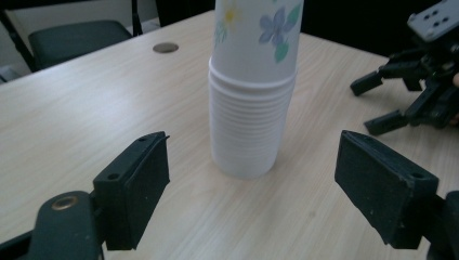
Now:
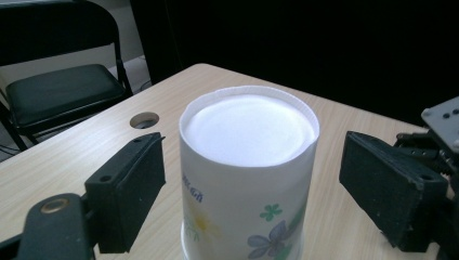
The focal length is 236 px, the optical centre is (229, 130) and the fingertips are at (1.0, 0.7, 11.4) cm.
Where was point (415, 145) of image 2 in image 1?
[402, 59]
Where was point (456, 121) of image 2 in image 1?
[433, 19]
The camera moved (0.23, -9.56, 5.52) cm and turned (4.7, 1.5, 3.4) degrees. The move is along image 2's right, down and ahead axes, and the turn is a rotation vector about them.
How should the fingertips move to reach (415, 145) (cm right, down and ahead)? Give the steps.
In image 1: (402, 59)
Lens distortion: small
Without the rotation = (402, 59) rotated by (-4.7, -1.5, -3.4) degrees = (385, 71)
Disparity in y = 71 - 145 = -74 px
Pixels from centre = 71 - 130 = -59 px
Depth = (focal length * move down - pixels from centre * move ahead) / disparity = (236 * (-9.56) - (-59) * 5.52) / (-74) = (-2256.16 - (-325.68)) / (-74) = -1930.48 / (-74) = 26.1 cm
Right of the camera: about 20.8 cm
Down from the camera: about 1.7 cm
Offset = (right, down, depth) - fingertips = (20.8, 1.7, 26.1) - (1.0, 0.7, 11.4) = (19.8, 1.0, 14.7) cm
Is that point where the fingertips would close? no
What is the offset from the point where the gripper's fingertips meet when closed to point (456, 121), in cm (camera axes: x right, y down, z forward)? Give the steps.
In image 1: (433, 19)
Lens distortion: small
Without the rotation = (433, 19) rotated by (-4.7, -1.5, -3.4) degrees = (410, 33)
Disparity in y = 33 - 121 = -88 px
Pixels from centre = 33 - 130 = -97 px
Depth = (focal length * move down - pixels from centre * move ahead) / disparity = (236 * (-9.56) - (-97) * 5.52) / (-88) = (-2256.16 - (-535.44)) / (-88) = -1720.72 / (-88) = 19.6 cm
Right of the camera: about 19.0 cm
Down from the camera: about -0.7 cm
Offset = (right, down, depth) - fingertips = (19.0, -0.7, 19.6) - (1.0, 0.7, 11.4) = (18.0, -1.4, 8.2) cm
Is that point where the fingertips would close? no
